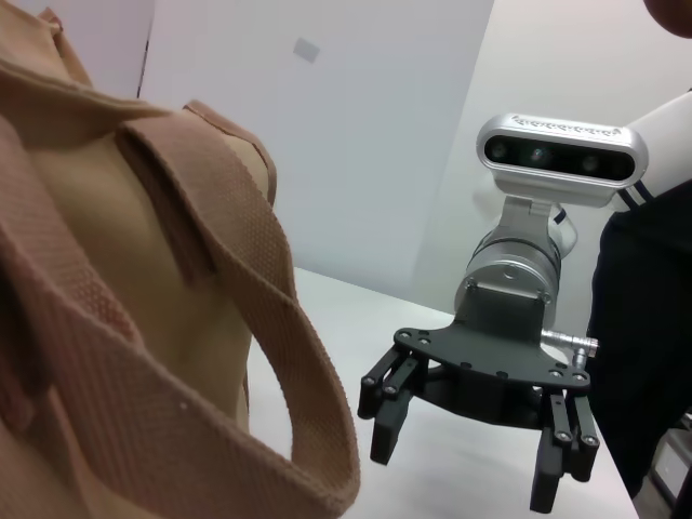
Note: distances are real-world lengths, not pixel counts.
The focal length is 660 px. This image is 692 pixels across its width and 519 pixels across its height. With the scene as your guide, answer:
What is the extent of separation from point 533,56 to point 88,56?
135.7 cm

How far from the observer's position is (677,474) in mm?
2363

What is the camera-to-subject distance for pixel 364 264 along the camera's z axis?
86.3cm

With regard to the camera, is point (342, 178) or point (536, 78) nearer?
point (342, 178)

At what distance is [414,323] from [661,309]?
660mm

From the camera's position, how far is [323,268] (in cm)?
87.0

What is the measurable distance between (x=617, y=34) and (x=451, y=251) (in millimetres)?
719

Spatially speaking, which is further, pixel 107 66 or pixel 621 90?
pixel 621 90

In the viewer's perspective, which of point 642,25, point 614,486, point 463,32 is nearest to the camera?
point 614,486

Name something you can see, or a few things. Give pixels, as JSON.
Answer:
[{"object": "bag handle", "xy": [279, 333]}]

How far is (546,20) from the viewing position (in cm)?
176.9

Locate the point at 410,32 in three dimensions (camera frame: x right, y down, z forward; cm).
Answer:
(8.3, -26.8, 77.3)

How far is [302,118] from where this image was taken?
0.817 metres

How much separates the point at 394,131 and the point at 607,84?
1.229m

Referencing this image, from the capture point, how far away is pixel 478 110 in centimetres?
185.7

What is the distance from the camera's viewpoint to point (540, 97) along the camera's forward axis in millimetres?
1828

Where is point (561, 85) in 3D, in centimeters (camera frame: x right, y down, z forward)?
(60.8, -48.2, 181.3)

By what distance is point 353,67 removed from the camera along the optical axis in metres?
0.792
